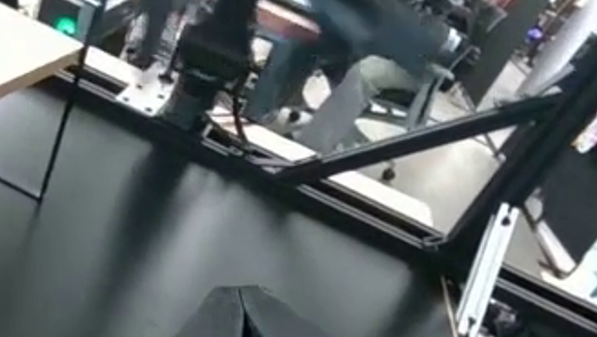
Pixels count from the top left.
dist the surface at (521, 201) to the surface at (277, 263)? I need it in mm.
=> Roughly 288 mm.
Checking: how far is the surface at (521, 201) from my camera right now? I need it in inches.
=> 27.5 in or so.
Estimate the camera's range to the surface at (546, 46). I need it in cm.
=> About 514.2 cm from the camera.
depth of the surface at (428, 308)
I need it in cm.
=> The surface at (428, 308) sits about 65.2 cm away.
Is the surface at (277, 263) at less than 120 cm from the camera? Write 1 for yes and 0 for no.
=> 1
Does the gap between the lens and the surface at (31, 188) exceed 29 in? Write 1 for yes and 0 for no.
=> 0
